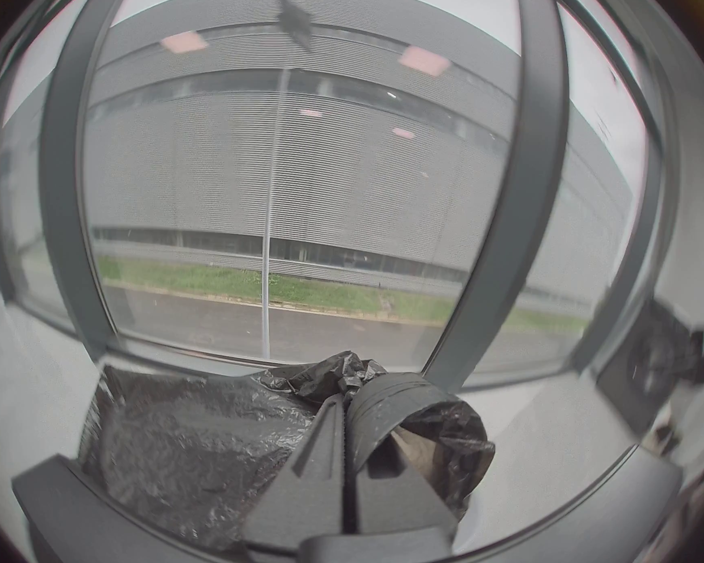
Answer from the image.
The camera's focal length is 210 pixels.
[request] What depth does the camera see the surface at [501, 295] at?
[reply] Approximately 0.528 m.
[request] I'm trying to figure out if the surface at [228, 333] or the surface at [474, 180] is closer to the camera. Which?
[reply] The surface at [474, 180].
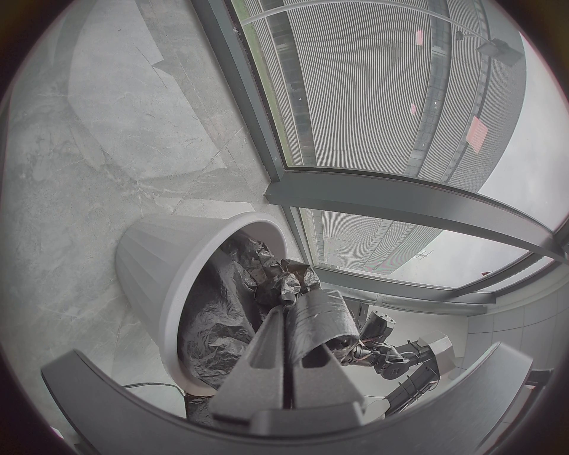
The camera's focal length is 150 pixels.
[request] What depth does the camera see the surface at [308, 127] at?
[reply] Approximately 0.427 m.
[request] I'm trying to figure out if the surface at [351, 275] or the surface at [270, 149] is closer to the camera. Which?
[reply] The surface at [270, 149].
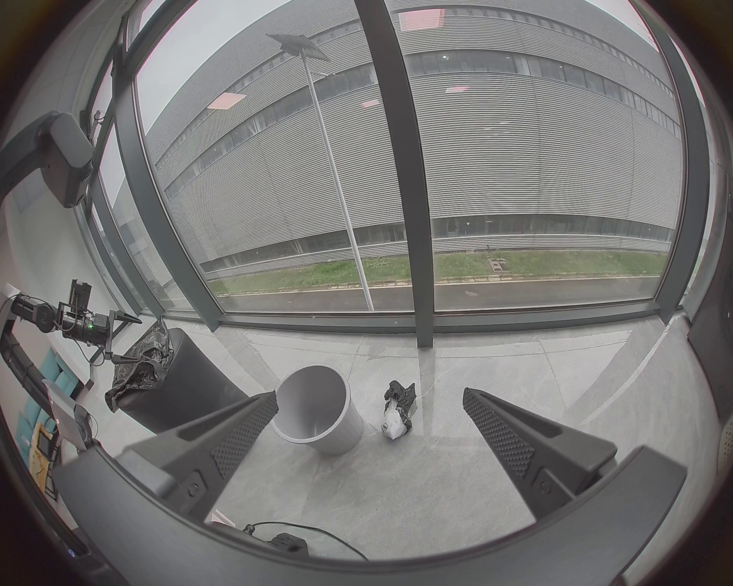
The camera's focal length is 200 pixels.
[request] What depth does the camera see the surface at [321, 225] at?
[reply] Approximately 0.710 m.
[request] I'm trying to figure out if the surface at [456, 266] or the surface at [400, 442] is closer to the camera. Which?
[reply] The surface at [400, 442].
